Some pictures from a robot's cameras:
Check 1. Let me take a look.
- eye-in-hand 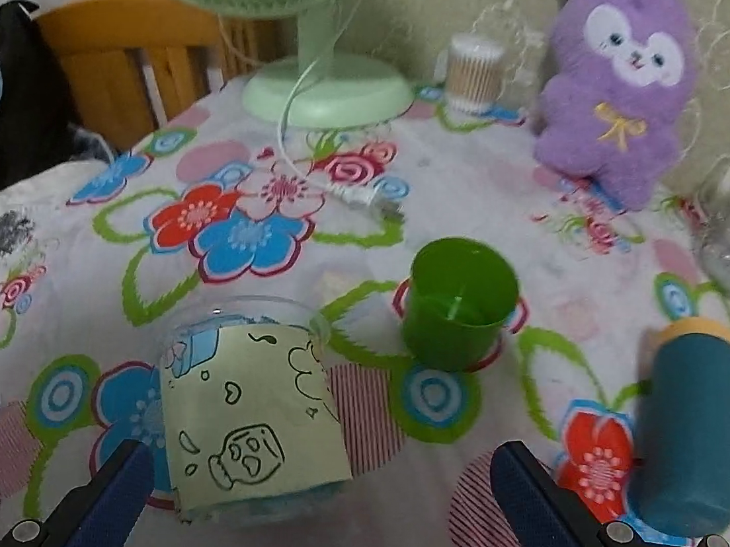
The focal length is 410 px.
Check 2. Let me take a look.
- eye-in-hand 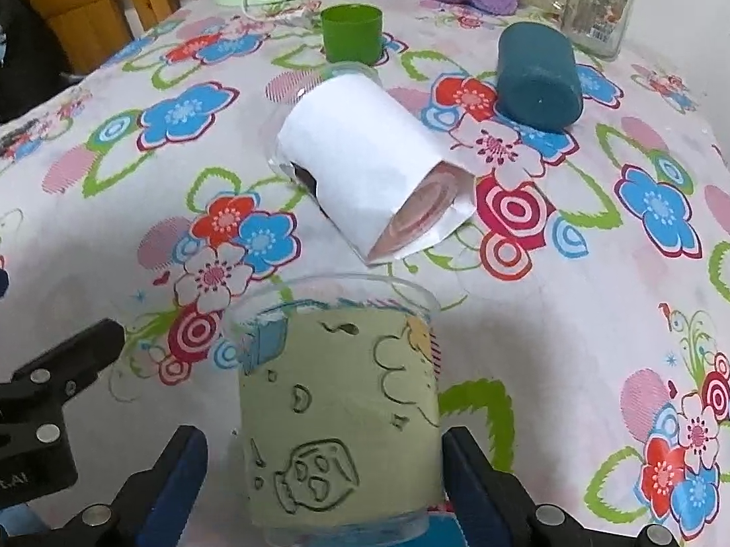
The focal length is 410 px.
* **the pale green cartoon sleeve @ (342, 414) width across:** 5.7 cm
